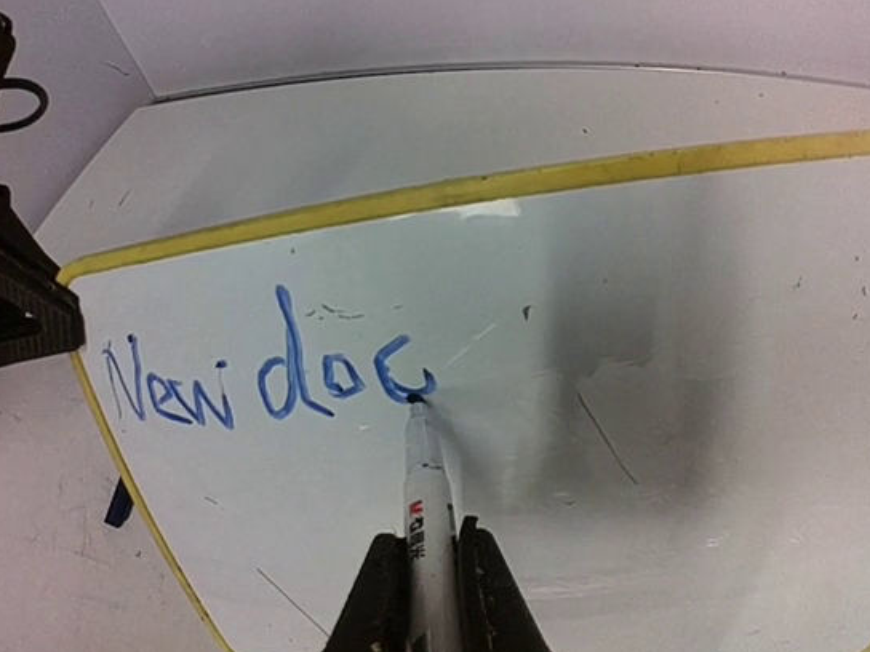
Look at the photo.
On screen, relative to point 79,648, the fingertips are higher.
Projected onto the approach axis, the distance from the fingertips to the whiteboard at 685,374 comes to 1.6in.
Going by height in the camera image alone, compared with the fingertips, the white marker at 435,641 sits lower.
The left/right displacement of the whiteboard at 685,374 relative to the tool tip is 2.4in to the right.
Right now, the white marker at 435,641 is 1.3in from the gripper tips.
